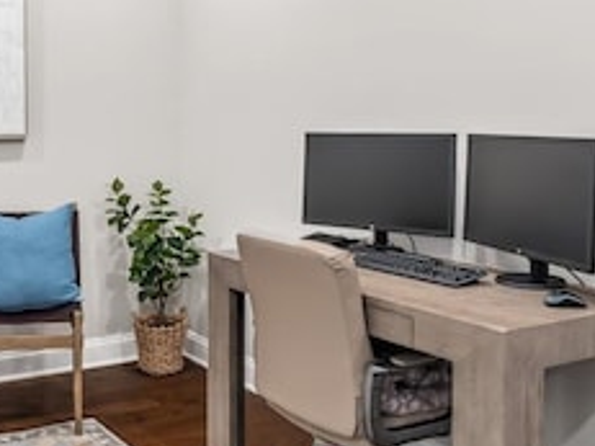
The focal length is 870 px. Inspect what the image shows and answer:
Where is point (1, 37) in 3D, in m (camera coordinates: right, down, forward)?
(-1.37, -0.86, 3.81)

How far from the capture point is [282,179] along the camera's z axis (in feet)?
12.6

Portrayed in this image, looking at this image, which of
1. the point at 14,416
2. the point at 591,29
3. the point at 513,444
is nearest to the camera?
the point at 513,444

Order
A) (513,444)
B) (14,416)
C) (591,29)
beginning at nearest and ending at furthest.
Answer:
(513,444) → (591,29) → (14,416)

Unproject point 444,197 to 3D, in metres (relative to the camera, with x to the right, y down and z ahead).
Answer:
(0.45, -0.09, 2.89)

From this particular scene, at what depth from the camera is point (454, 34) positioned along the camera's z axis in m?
3.01

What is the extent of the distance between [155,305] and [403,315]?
2243 millimetres

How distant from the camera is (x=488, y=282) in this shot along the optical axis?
2.67m

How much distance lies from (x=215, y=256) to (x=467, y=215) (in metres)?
0.86

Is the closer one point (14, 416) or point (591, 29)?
point (591, 29)

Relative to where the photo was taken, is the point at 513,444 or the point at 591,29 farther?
the point at 591,29

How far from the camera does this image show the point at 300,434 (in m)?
3.57

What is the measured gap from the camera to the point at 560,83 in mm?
2709

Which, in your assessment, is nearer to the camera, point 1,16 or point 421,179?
point 421,179

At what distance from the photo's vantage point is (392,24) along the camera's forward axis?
3236 millimetres

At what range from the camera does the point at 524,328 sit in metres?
2.17

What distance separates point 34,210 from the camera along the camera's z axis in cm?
405

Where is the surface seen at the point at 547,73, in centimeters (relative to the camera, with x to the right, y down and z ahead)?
(73, -46, 274)

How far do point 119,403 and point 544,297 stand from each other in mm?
2023

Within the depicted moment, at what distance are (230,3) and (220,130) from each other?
0.61 m

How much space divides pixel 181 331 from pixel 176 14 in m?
1.62

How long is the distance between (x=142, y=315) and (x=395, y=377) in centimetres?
210

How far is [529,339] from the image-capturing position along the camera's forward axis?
2187 millimetres
